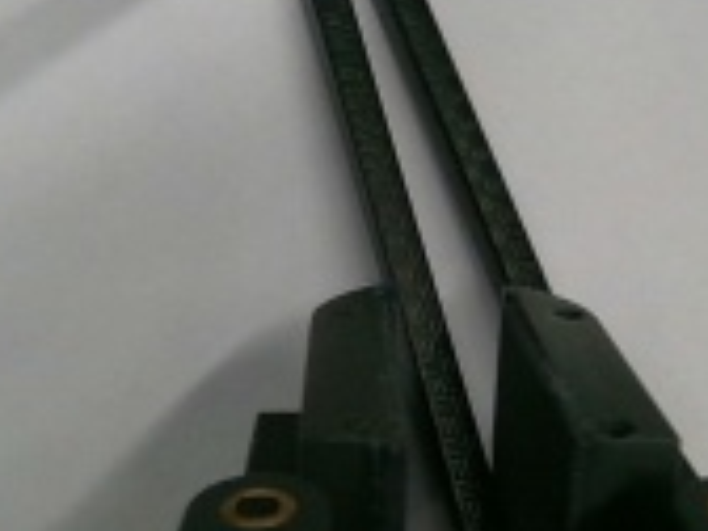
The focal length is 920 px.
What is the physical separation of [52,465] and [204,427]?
0.060 ft

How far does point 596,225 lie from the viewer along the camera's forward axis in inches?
5.13

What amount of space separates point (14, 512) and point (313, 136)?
0.063 meters

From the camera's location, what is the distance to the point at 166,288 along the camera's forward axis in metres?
0.118

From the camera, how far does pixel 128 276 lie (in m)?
0.118

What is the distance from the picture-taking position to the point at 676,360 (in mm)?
122

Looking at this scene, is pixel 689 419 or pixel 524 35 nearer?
pixel 689 419

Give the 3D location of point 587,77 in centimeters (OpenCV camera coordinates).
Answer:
(3.6, -2.9, 14.2)

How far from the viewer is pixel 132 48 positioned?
0.134 meters

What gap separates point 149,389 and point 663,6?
0.102 metres

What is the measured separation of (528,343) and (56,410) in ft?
0.192

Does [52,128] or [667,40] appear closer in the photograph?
[52,128]

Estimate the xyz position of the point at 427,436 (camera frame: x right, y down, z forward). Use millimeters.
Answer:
(8, 19, 101)

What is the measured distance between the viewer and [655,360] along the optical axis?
0.400 feet

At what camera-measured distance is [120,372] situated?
113mm

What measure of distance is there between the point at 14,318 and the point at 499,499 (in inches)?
2.52

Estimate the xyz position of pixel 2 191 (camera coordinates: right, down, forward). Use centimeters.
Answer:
(-4.6, -1.0, 12.1)

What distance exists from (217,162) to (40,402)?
0.040 meters

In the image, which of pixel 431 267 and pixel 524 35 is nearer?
pixel 431 267

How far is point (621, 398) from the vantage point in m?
0.073

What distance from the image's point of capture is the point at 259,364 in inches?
4.53
